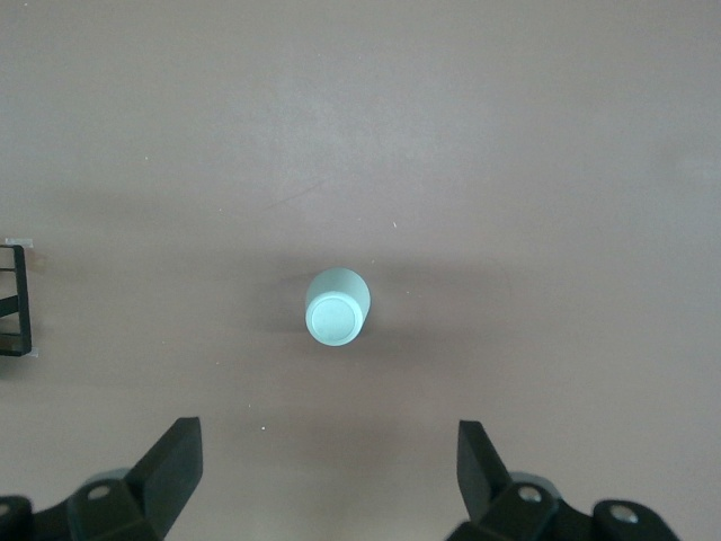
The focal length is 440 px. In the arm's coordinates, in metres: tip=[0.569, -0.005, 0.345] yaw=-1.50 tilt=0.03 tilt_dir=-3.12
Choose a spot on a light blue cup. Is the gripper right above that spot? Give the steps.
Light blue cup: at (339, 295)
Going straight down, the gripper lands at: (350, 290)
Offset right in the image: about -0.010 m
Offset up in the image: about -0.002 m
Image right, in the arm's axes = (cos(yaw), sin(yaw)) = (cos(-1.50), sin(-1.50)) = (0.071, -0.997)
Image up, in the arm's axes = (-sin(yaw), cos(yaw)) = (0.997, 0.071)
Move = offset right * image right + offset up * image up = -0.010 * (0.071, -0.997) + (-0.002) * (0.997, 0.071) = (-0.003, 0.010) m
New position = tip + move = (0.569, -0.005) + (-0.003, 0.010) = (0.566, 0.005) m
Length of the move = sqrt((-0.003)^2 + 0.010^2) = 0.010 m
Lined up (within 0.02 m)? 0.010 < 0.02, so yes
